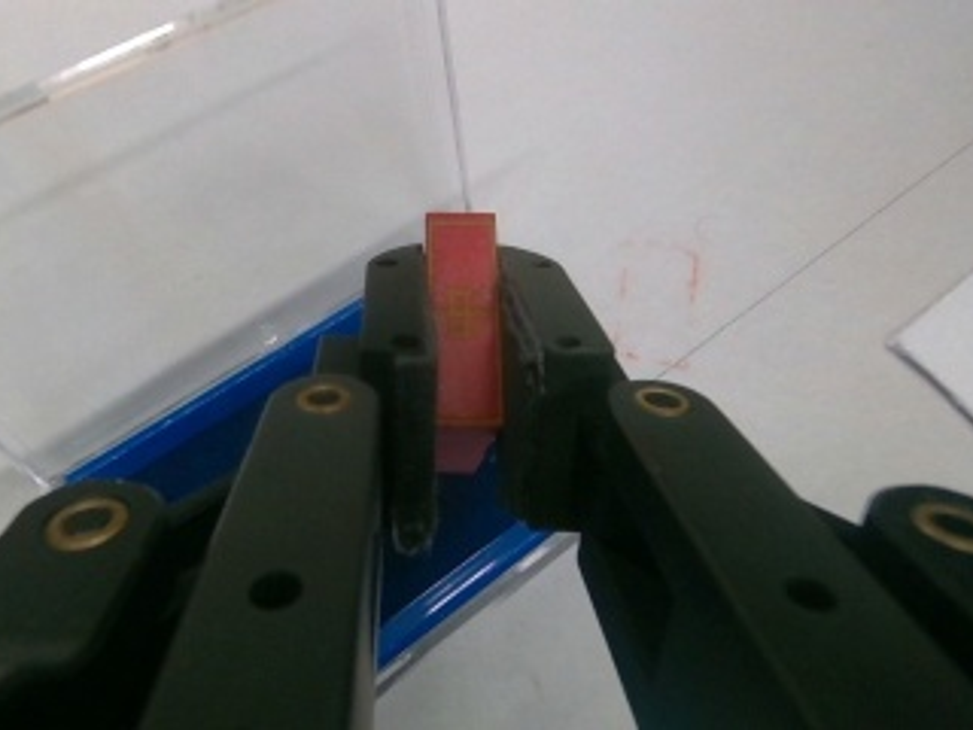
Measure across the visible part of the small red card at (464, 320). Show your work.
True span ≈ 4.5 cm
Endpoints: (460, 213), (471, 471)
Span in pixels = √((471 − 460)² + (471 − 213)²) = 258 px
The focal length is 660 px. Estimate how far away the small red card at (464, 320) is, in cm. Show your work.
Depth = focal length × true span / span in pixels = 660 × 4.5 / 258 = 11.5 cm
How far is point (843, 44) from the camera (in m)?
0.255
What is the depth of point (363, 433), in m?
0.074
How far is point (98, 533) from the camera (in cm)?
6.3
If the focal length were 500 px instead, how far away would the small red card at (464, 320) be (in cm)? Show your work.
Depth = focal length × true span / span in pixels = 500 × 4.5 / 258 = 8.7 cm
